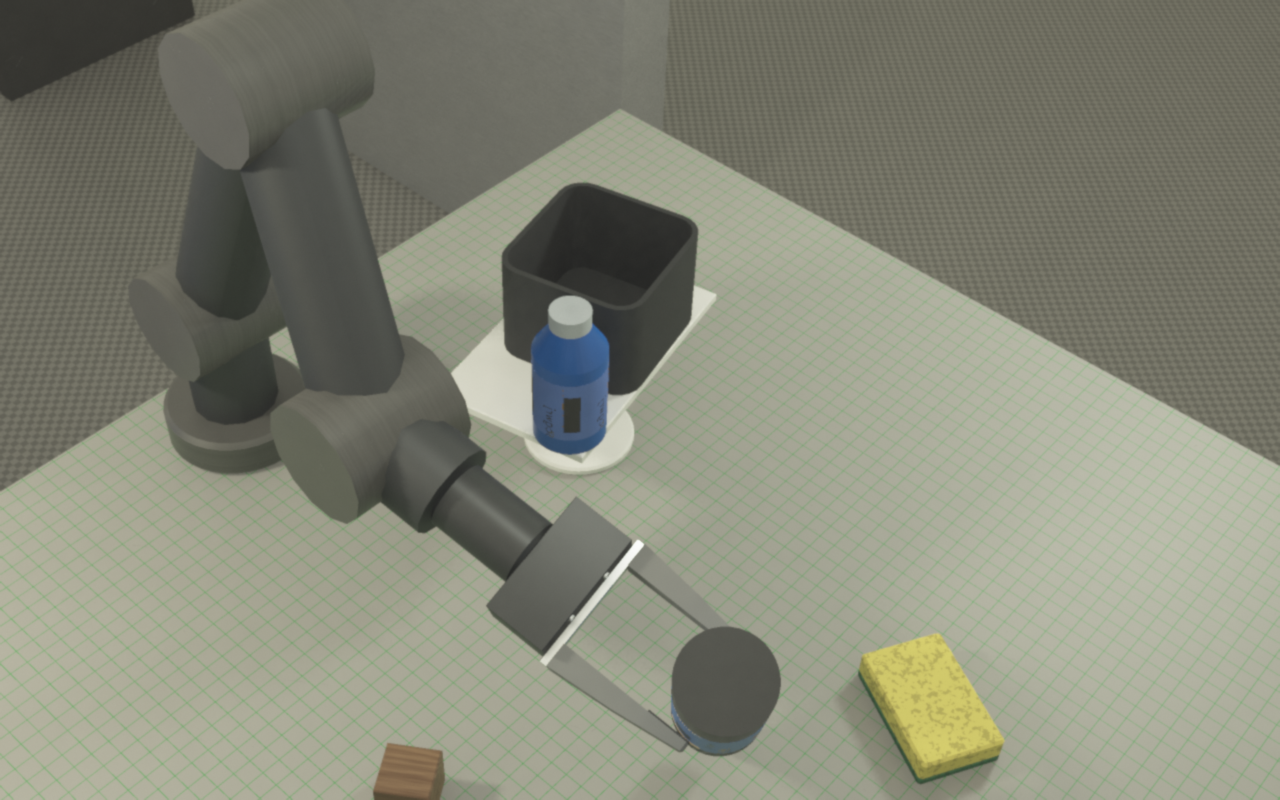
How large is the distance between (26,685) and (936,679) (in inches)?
25.35

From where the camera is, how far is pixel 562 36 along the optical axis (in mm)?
2243

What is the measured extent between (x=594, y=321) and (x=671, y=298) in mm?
73

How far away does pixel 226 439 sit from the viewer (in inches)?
48.85

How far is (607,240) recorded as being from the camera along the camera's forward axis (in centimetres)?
125.7

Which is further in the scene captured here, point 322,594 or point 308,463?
point 322,594

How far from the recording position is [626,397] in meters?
1.188

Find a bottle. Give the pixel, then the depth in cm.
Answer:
[569,379], 109.0 cm

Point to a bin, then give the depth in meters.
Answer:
(607, 268), 1.277 meters

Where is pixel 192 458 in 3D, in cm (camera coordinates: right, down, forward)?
(-35.7, 4.7, 125.6)

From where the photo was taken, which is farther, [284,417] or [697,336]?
[697,336]

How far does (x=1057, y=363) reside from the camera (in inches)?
54.71

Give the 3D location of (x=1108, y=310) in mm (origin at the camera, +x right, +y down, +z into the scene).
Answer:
(767, -147, 2579)

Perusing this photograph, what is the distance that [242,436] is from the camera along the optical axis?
1244 mm

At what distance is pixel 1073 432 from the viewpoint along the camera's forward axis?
1.330 m

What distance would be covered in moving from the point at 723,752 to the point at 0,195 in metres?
2.147

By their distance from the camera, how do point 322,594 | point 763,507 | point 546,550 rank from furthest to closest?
point 763,507 > point 322,594 > point 546,550

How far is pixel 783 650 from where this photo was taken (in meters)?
1.159

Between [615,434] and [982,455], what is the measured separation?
30.5cm
